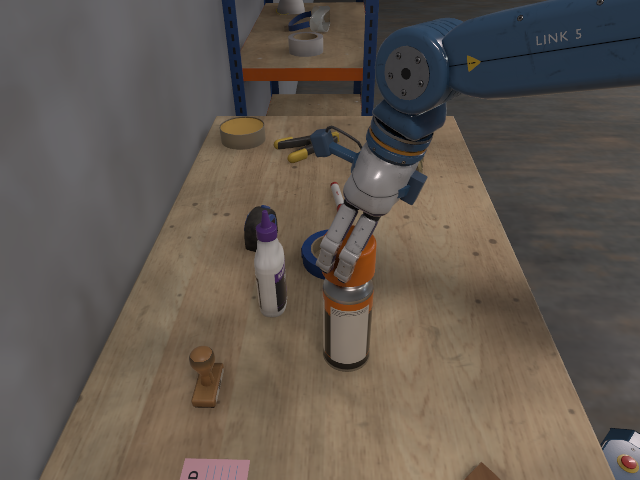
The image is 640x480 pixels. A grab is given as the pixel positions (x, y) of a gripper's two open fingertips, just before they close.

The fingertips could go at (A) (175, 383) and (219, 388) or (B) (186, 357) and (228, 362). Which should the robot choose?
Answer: B

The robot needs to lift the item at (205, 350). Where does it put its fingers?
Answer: [[187, 378], [221, 359]]

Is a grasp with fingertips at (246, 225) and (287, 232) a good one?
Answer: Yes

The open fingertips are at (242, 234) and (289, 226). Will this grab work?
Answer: Yes

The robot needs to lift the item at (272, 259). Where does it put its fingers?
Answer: [[247, 231], [284, 232]]

